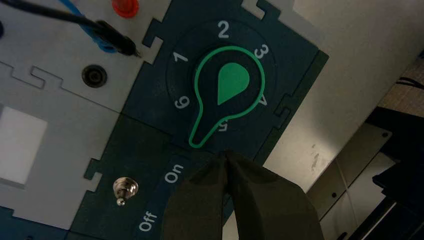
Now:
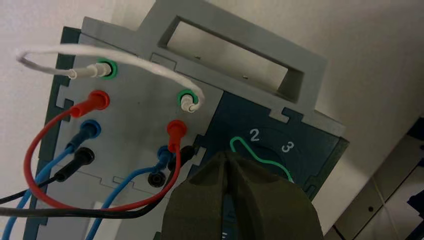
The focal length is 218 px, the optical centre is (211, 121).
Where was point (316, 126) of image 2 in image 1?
[294, 29]
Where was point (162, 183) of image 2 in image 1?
[102, 82]
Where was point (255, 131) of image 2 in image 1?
[224, 25]
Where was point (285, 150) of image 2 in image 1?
[259, 55]
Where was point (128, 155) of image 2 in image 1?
[56, 35]
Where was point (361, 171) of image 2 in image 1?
[331, 139]
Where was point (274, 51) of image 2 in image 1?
out of view
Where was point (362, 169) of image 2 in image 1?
[332, 136]
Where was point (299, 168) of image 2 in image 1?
[273, 83]
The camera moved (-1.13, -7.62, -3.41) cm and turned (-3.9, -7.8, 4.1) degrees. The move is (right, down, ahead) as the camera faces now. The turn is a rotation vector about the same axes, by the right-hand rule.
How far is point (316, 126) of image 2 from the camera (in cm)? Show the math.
Match in image 1: (294, 29)
Lens distortion: small
Corrected for the turn = (294, 29) rotated by (3.9, 7.8, -4.1) degrees = (325, -3)
Parallax in y = -3 - 126 = -129 px
Pixels from centre = -3 - 121 = -124 px
Depth = (focal length · move down - pixels from centre · move ahead) / parallax = (218 · (-7.62) - (-124) · (-3.41)) / (-129) = (-1661.16 - 422.84) / (-129) = -2084 / (-129) = 16.2 cm
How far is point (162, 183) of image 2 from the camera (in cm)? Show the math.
Match in image 1: (102, 82)
Lens distortion: small
Corrected for the turn = (102, 82) rotated by (3.9, 7.8, -4.1) degrees = (133, 76)
Parallax in y = 76 - 183 = -107 px
Pixels from centre = 76 - 121 = -45 px
Depth = (focal length · move down - pixels from centre · move ahead) / parallax = (218 · (-7.62) - (-45) · (-3.41)) / (-107) = (-1661.16 - 153.45) / (-107) = -1814.61 / (-107) = 17.0 cm
